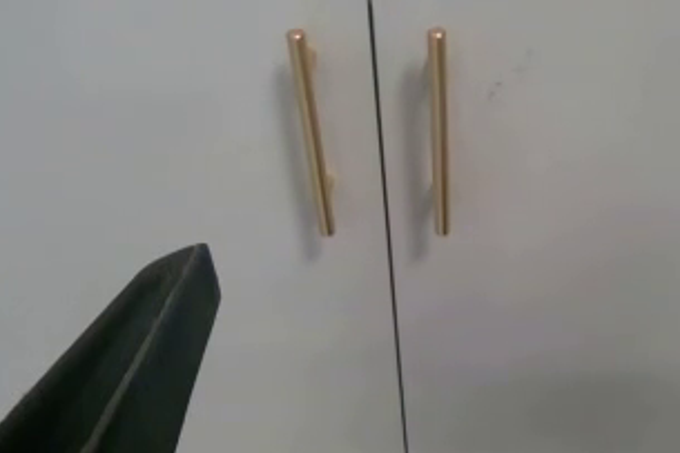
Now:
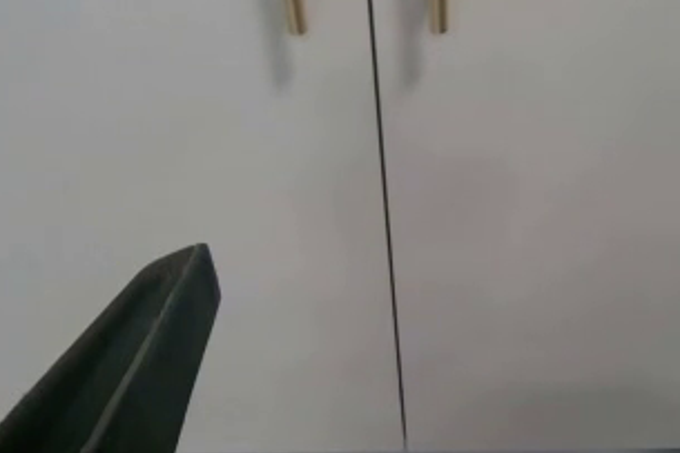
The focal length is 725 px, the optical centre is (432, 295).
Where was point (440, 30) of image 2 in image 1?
[443, 231]
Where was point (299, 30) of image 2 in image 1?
[328, 231]
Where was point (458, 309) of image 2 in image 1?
[458, 418]
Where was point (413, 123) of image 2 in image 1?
[421, 287]
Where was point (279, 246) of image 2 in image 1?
[306, 373]
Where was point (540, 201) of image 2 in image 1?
[528, 341]
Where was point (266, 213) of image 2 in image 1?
[295, 349]
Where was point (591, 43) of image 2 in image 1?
[569, 231]
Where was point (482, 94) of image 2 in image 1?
[479, 267]
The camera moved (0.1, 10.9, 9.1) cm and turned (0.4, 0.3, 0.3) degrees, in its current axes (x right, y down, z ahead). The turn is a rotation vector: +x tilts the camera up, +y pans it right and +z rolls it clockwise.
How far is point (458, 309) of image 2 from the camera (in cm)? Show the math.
Same point in image 1: (458, 418)
Lens distortion: small
With the camera's turn undone = (458, 418) rotated by (-0.4, -0.3, -0.3) degrees = (455, 423)
Shift in y = 423 - 309 = 114 px
Pixels from centre = 423 - 295 = 128 px
Depth = (focal length * move down - pixels from centre * move ahead) / shift = (725 * 10.9 - 128 * 9.1) / 114 = (7902.5 - 1164.8) / 114 = 6737.7 / 114 = 59.1 cm
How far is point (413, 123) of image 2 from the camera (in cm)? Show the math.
Same point in image 1: (421, 287)
Lens distortion: small
With the camera's turn undone = (421, 287) rotated by (-0.4, -0.3, -0.3) degrees = (417, 292)
Shift in y = 292 - 123 = 169 px
Pixels from centre = 292 - 295 = -3 px
Depth = (focal length * move down - pixels from centre * move ahead) / shift = (725 * 10.9 - (-3) * 9.1) / 169 = (7902.5 - (-27.3)) / 169 = 7929.8 / 169 = 46.9 cm
